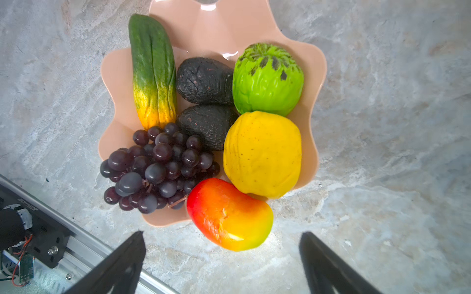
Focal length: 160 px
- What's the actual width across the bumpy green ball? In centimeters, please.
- 6.3 centimetres.
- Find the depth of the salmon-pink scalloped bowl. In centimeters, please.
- 20.2 centimetres.
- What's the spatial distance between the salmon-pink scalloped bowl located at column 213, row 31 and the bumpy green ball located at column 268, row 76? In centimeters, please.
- 11.4 centimetres.
